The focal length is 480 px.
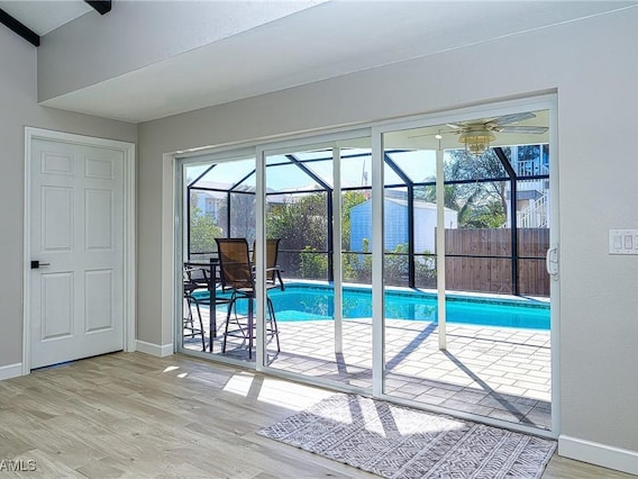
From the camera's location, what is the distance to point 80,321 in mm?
4651

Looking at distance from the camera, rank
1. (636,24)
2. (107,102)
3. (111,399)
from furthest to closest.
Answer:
1. (107,102)
2. (111,399)
3. (636,24)

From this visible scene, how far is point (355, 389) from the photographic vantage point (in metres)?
3.64

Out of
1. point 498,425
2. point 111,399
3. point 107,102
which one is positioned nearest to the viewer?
point 498,425

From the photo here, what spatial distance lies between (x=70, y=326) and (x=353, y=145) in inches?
125

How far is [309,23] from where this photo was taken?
2625 millimetres

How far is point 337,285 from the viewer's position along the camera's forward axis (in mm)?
3807

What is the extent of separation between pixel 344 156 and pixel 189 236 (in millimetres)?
1963

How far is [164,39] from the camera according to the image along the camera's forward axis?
10.4 feet

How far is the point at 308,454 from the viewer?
2658mm

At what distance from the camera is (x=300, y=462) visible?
2.56 meters

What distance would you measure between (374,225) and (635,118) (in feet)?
5.57

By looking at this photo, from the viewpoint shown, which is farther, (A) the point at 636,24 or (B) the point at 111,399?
(B) the point at 111,399

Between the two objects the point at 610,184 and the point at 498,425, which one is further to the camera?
the point at 498,425

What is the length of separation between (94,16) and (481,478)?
4.08 meters

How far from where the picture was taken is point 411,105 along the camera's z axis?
10.4 feet

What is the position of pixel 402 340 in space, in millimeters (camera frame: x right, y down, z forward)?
(605, 727, 3494)

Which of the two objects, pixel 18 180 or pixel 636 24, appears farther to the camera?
pixel 18 180

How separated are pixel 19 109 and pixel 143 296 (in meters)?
2.04

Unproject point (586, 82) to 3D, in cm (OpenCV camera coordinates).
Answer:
(142, -83, 256)

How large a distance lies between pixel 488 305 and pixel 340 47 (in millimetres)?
1890

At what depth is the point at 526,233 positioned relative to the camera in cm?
294

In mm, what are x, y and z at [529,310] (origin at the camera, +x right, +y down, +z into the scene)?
(1292, 438, 2966)
